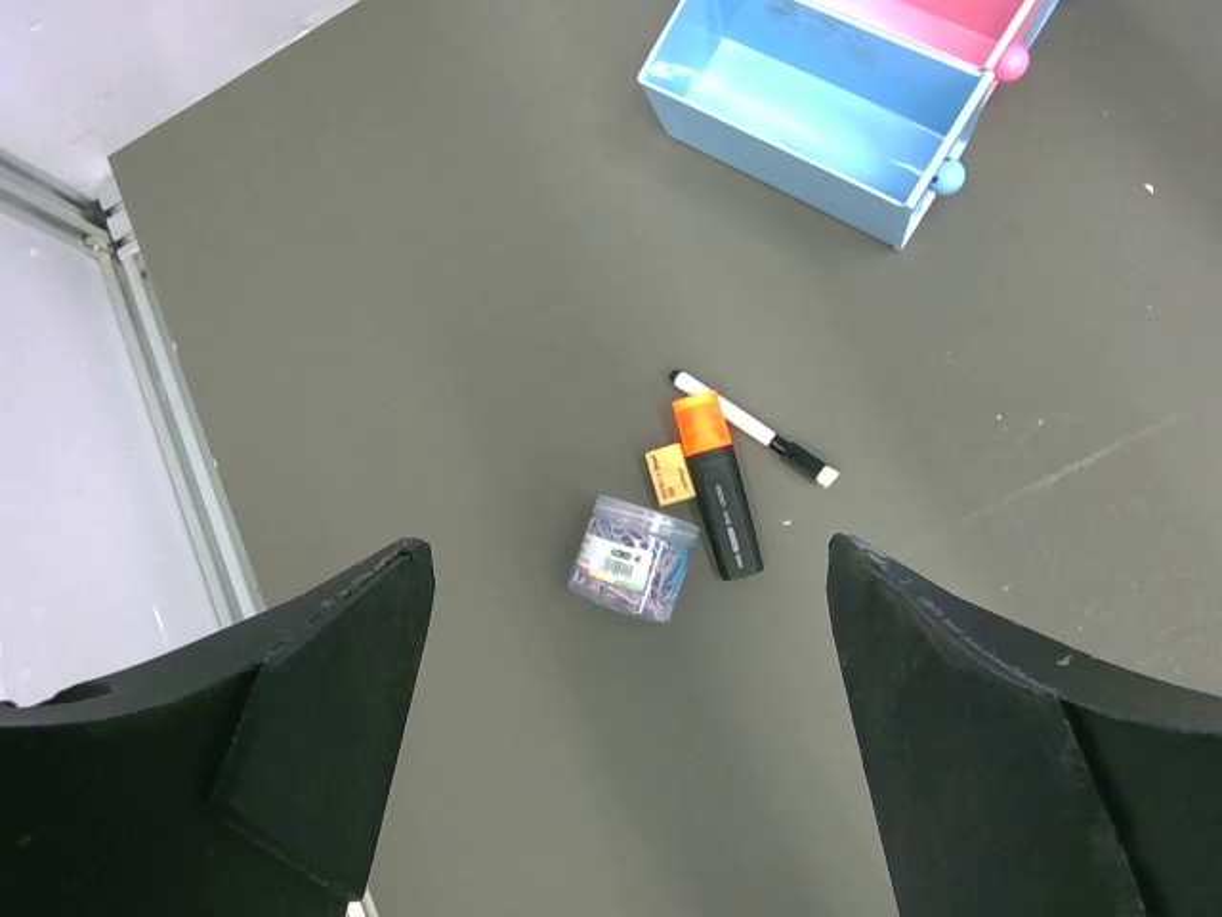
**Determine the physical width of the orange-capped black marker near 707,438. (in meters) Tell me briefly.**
Probably around 0.025 m.

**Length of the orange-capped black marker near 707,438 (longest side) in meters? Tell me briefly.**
around 0.104 m

